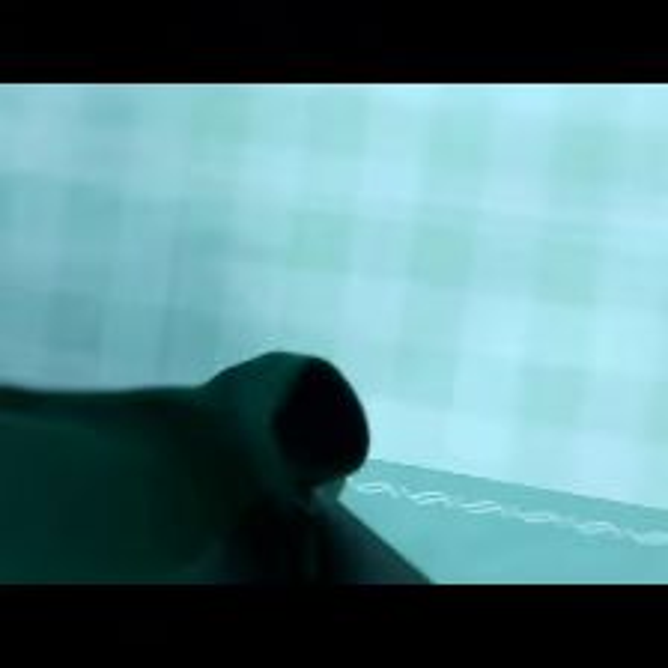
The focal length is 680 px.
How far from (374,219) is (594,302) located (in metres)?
0.153

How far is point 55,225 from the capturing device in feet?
1.575

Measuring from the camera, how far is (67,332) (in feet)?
1.577

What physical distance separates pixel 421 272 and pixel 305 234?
0.271 ft

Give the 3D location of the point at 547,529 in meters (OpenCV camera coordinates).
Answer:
(0.166, 0.102, 0.442)

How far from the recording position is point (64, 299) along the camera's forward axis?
0.480 m

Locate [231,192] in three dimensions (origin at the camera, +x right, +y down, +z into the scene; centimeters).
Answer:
(-4.1, -12.3, 47.1)

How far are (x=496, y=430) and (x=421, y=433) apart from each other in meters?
0.048

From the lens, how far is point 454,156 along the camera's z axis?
1.503 ft

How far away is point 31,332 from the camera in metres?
0.481

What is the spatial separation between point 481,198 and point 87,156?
274 mm

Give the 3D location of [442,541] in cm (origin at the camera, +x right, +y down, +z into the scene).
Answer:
(10.1, 11.2, 45.1)

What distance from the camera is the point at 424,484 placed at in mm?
453

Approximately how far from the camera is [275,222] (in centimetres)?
46.7

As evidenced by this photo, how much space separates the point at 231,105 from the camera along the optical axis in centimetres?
47.6

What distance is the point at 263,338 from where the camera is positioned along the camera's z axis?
1.532ft

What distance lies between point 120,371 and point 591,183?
337mm
